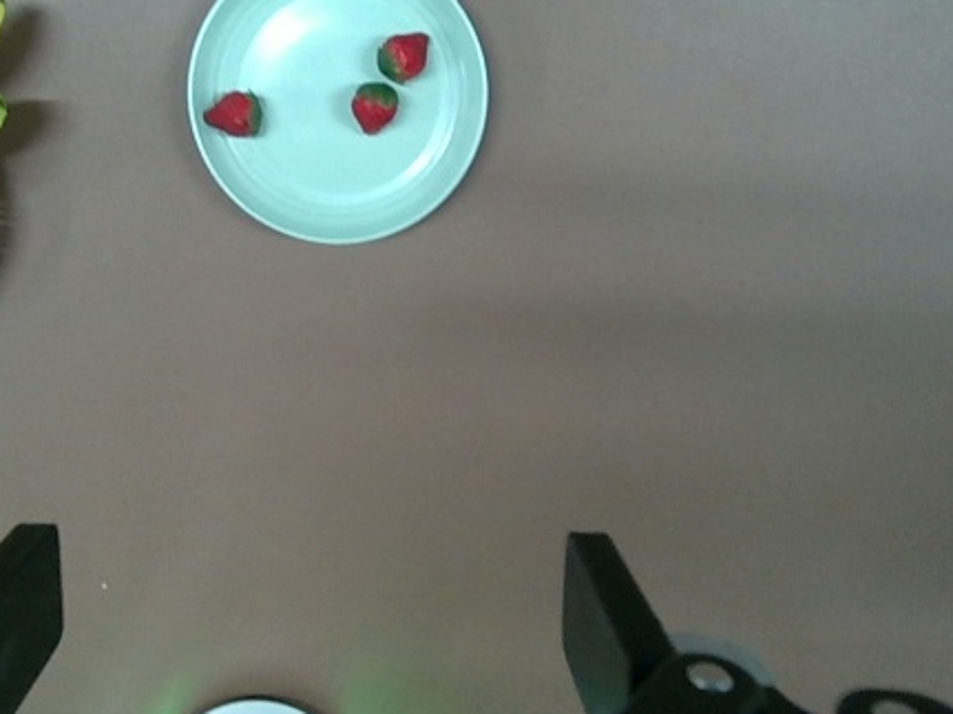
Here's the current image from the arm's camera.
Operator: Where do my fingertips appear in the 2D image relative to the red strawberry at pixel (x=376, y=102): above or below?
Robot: Below
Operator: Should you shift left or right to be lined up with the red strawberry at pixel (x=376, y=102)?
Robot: Right
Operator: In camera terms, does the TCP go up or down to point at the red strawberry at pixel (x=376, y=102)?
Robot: Up
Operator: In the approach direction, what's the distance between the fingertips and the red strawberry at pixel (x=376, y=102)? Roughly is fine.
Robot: Roughly 16 in
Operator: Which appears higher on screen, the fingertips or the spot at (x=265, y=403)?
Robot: The spot at (x=265, y=403)
